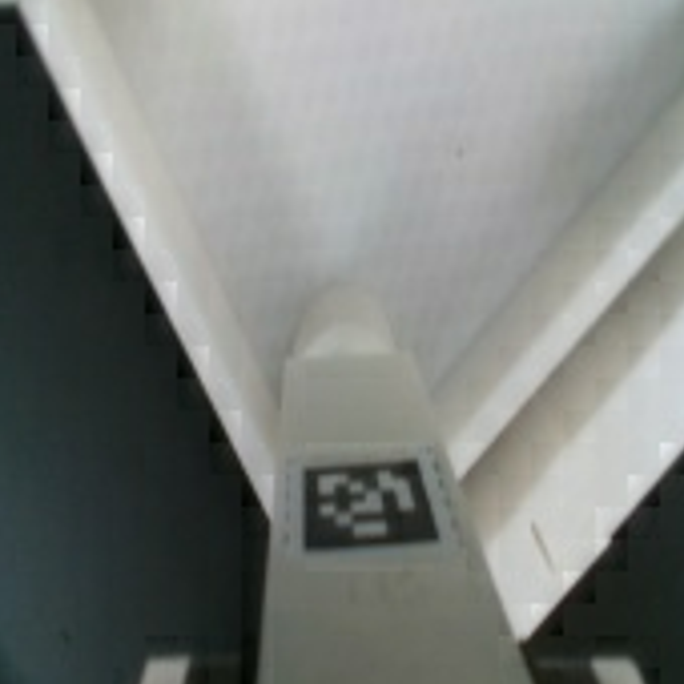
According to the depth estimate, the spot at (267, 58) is 180 millimetres from the camera.
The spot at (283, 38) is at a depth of 179 millimetres.
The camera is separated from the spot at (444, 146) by 185 millimetres.
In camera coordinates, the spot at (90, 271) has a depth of 192 millimetres.
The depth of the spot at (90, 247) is 190 millimetres.
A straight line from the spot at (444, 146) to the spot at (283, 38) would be 49 millimetres long.
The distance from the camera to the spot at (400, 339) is 193 millimetres.
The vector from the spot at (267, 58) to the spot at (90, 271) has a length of 65 millimetres.
